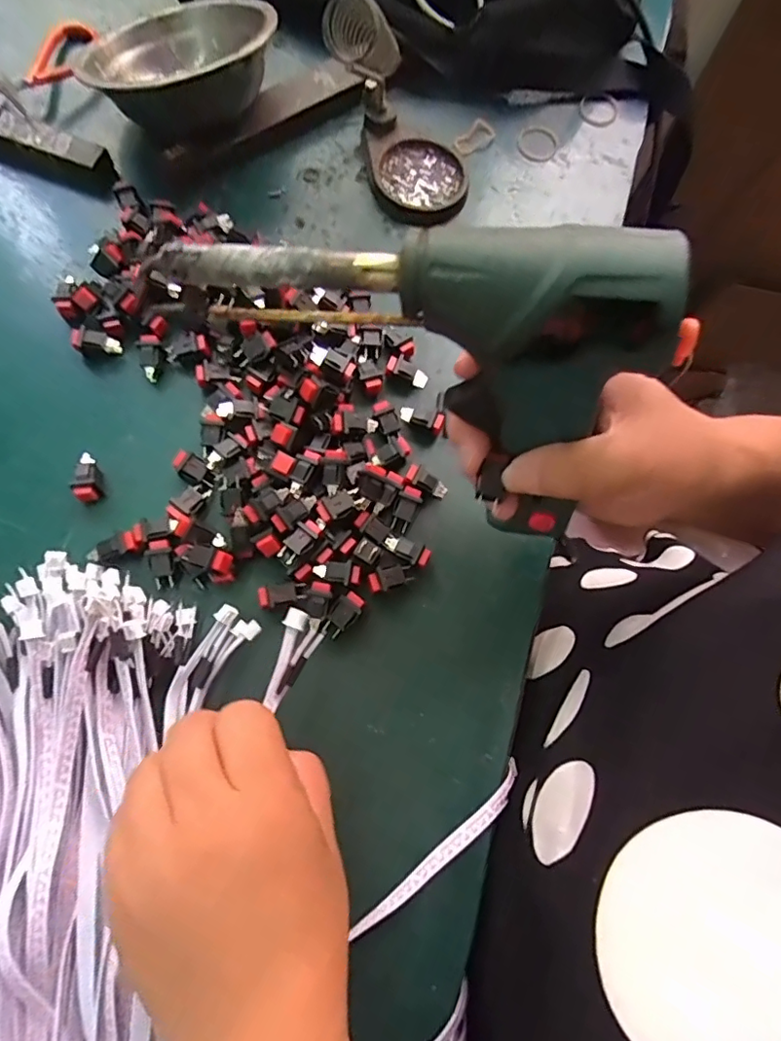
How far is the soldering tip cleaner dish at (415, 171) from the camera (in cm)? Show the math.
Endpoints: (368, 177), (468, 177)
Real span ≈ 7.0 cm
Span in the image = 468 − 368 = 100 px
Focal length ≈ 550 px
Depth = focal length × real span / span in the image = 550 × 7.0 / 100 = 38.5 cm
